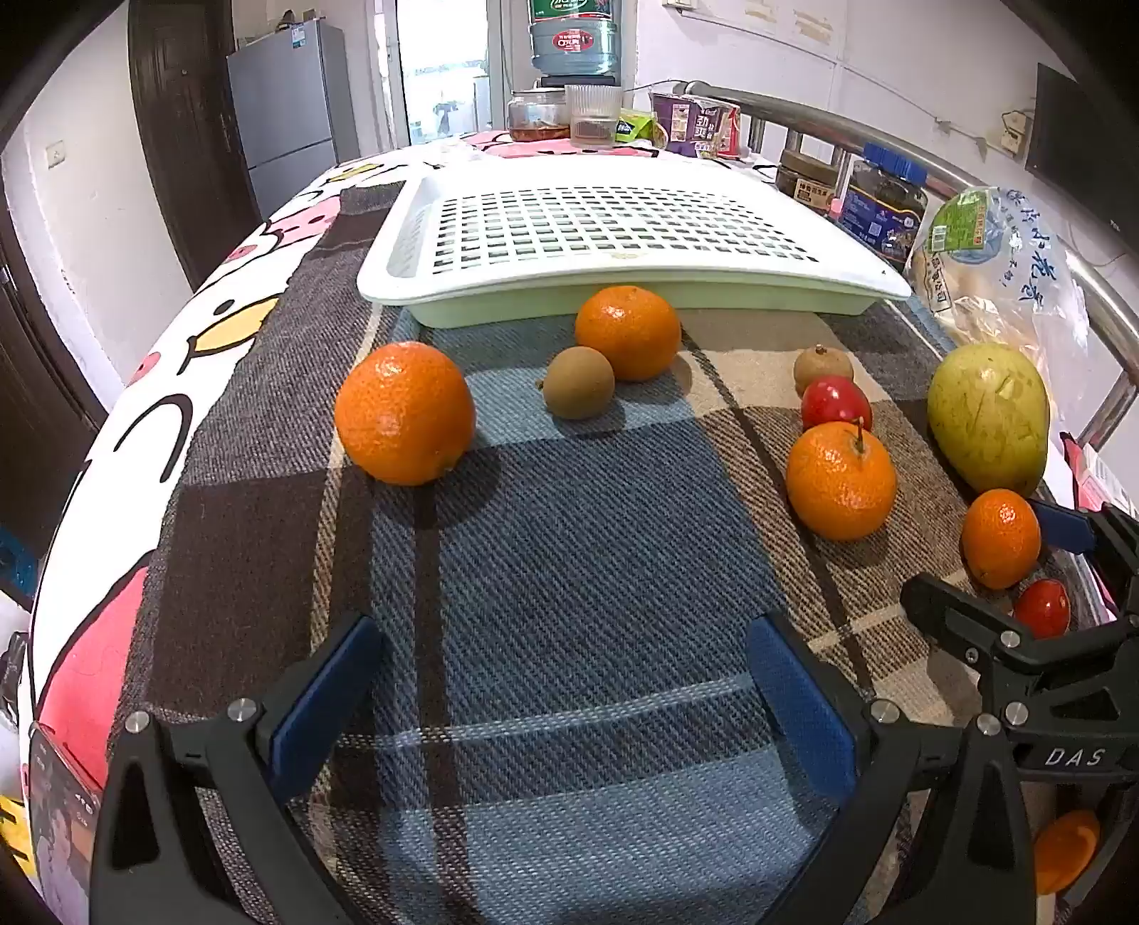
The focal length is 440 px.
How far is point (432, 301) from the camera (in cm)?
15.4
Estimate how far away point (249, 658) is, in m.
0.10
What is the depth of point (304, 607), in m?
0.11
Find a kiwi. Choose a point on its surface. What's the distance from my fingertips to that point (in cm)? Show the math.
Where the fingertips would meet: pixel (562, 603), depth ≈ 13.1 cm
Kiwi: pixel (579, 381), depth ≈ 14.2 cm
Forward = object depth − fingertip depth = 14.2 − 13.1 = 1.1 cm
Right of the fingertips ≈ 0.6 cm
Down from the fingertips ≈ -7.1 cm
Total distance = √(forward² + right² + down²) = √(1.1² + 0.6² + (-7.1)²) = 7.2 cm
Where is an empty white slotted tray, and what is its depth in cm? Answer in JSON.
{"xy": [613, 228], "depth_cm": 24.7}
